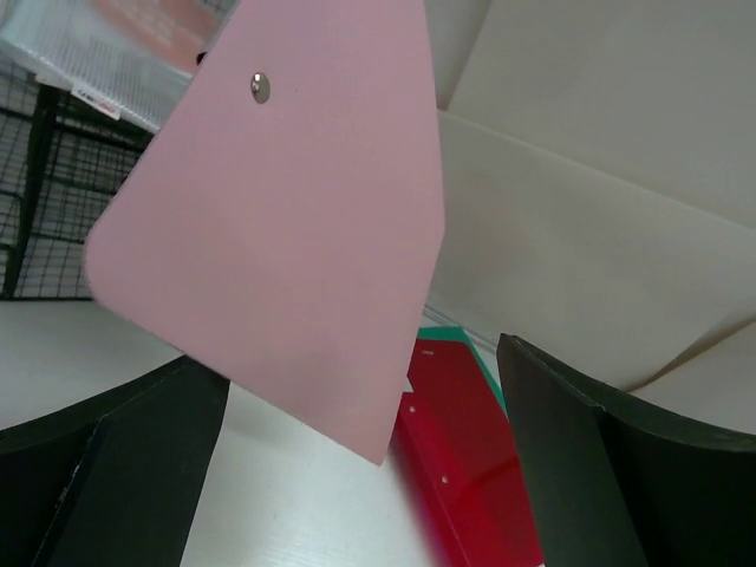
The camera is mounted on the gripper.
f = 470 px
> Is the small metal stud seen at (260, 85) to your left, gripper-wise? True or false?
True.
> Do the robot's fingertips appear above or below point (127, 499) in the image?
Above.
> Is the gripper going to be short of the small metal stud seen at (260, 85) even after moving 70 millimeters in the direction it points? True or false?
False.
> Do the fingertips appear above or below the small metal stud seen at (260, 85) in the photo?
Below.
